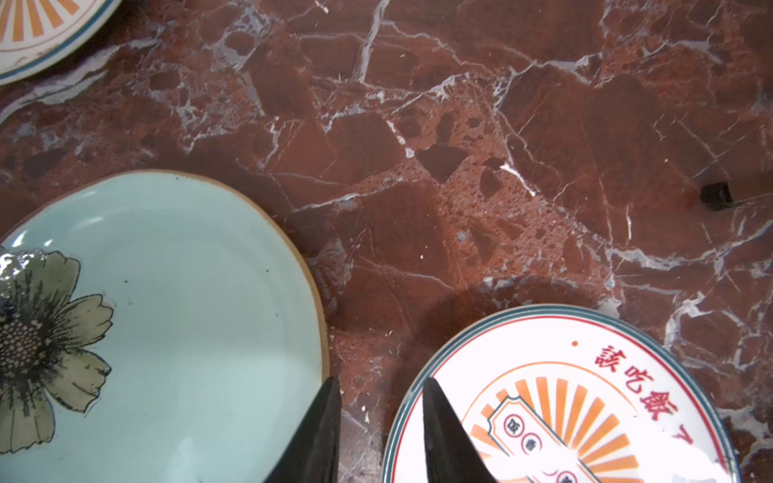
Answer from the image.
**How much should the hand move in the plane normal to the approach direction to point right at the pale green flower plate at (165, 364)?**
Aligning the claw with the pale green flower plate at (165, 364) in gripper coordinates takes 12.3 centimetres to the left and 3.9 centimetres down.

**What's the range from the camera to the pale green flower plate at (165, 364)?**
The pale green flower plate sits about 15.2 centimetres away.

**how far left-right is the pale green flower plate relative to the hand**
Roughly 12.3 centimetres to the left for the pale green flower plate.

